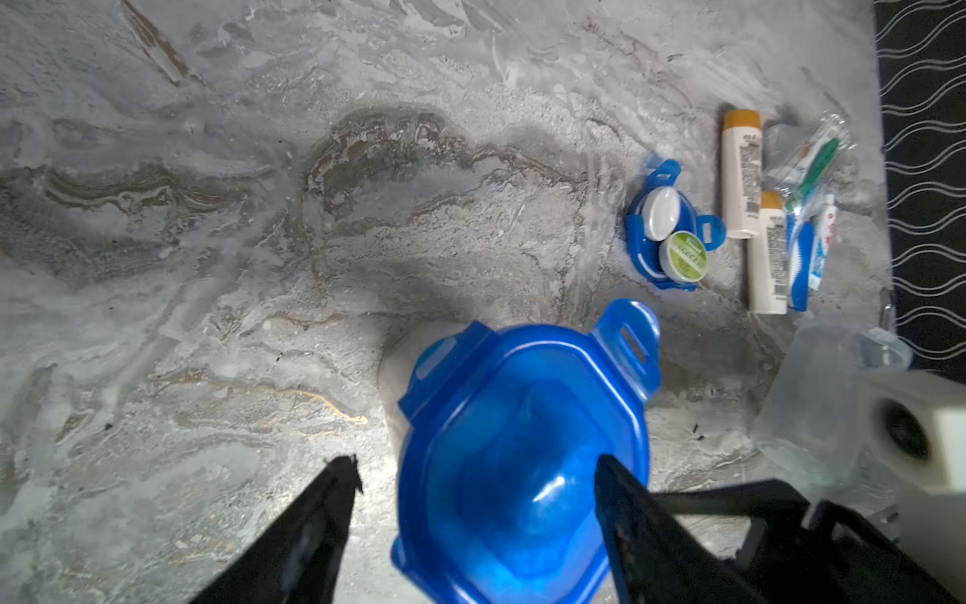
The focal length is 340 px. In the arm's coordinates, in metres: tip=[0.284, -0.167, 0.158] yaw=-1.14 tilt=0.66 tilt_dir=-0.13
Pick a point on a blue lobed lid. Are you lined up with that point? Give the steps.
Blue lobed lid: pixel (523, 444)
Where the gripper would land if lowered straight down: (467, 467)
Offset right in the picture ≈ 0.017 m
Offset up in the picture ≈ 0.005 m
Picture right, in the arm's axes = (cos(yaw), sin(yaw)) = (cos(-1.14), sin(-1.14)) = (0.418, -0.909)
Picture up, in the arm's axes = (-sin(yaw), cos(yaw)) = (0.909, 0.418)
Move = offset right × picture right + offset up × picture up = 0.017 × (0.418, -0.909) + 0.005 × (0.909, 0.418) = (0.012, -0.013) m
Goal = tip + move = (0.284, -0.167) + (0.012, -0.013) = (0.296, -0.180) m
Length of the move = √(0.012² + (-0.013)²) = 0.018 m
Lined up (within 0.02 m)? 0.018 < 0.02, so yes
